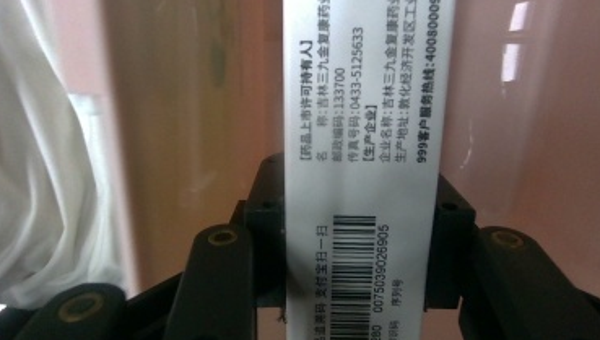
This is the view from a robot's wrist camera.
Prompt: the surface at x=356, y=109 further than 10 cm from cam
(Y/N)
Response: N

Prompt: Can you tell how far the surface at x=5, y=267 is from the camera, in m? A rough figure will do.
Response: Somewhere near 0.26 m.

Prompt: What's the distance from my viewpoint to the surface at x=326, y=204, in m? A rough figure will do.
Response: I'd say 0.07 m.

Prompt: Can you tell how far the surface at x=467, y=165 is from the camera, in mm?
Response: 195 mm from the camera.

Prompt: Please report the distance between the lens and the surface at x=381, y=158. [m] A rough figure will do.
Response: Approximately 0.07 m.

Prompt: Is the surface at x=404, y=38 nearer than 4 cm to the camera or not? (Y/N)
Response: N

